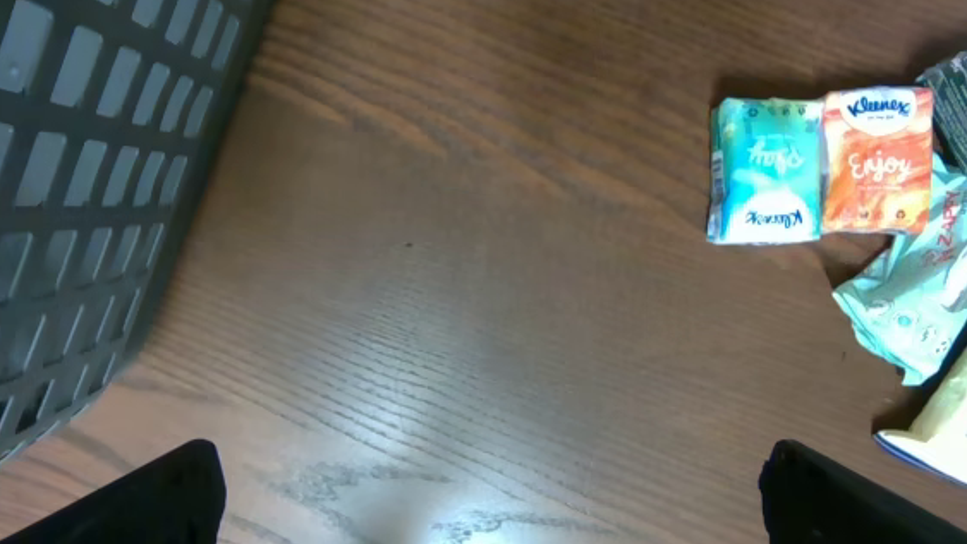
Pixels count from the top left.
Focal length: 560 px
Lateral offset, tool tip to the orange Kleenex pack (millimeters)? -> The left/right displacement of the orange Kleenex pack relative to the tool tip is 199 millimeters to the right.
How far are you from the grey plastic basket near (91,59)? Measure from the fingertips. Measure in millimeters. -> Right now, the grey plastic basket is 191 millimeters from the gripper tips.
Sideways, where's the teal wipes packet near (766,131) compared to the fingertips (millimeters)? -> The sideways correction needed to align the end effector with the teal wipes packet near (766,131) is 142 millimeters to the right.
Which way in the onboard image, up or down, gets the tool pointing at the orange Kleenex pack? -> For pointing at the orange Kleenex pack, the required shift in the wrist image is up.
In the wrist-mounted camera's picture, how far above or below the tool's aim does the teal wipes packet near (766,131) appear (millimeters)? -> From the hand camera's perspective, the teal wipes packet near (766,131) is offset from the gripper centerline by 15 millimeters up.
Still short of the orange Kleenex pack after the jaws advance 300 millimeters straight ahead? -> nope
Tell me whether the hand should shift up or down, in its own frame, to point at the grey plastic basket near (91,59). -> In the gripper's frame, the vertical direction toward the grey plastic basket near (91,59) is up.
